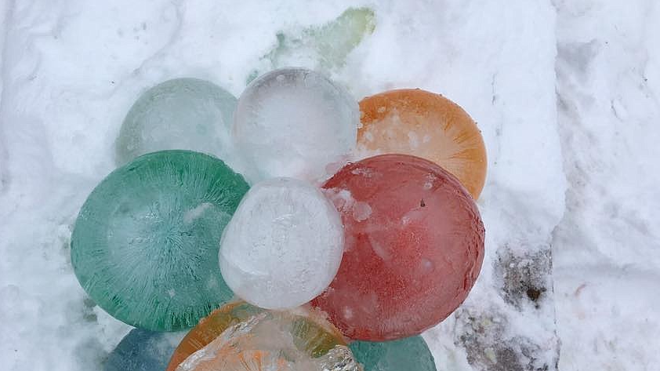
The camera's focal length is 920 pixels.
How wide should I open the fingers to get around the white ice ball at (281, 244)? Measure in centimeters. Leave out the unit.
=> 11.2
How far do you reckon the red ice ball at (401, 247) is from the green ice ball at (157, 238)? Measure in centimeters. Leave out the unit.
=> 21.7
Is the green ice ball at (157, 238)'s width bigger than 20 centimeters? Reply YES or NO.
=> NO.
I'm wondering whether the red ice ball at (401, 247) is less wide than 8 centimeters. Reply YES or NO.
=> NO.
Estimate the distance from the camera to the red ice ball at (401, 247). Measure in centimeters. Leave out the unit.
=> 80.6
